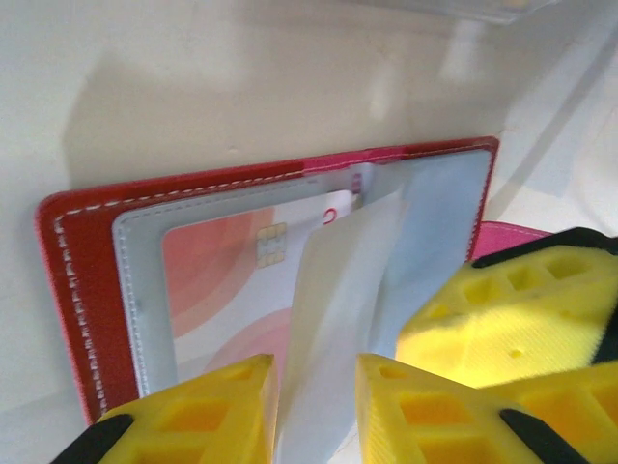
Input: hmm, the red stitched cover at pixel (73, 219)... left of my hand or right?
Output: Left for the red stitched cover at pixel (73, 219).
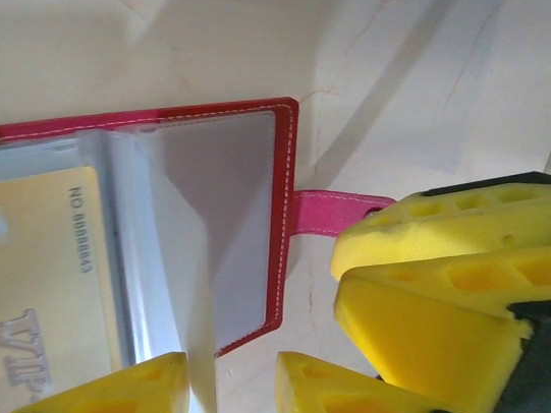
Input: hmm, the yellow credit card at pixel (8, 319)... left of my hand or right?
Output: Left for the yellow credit card at pixel (8, 319).
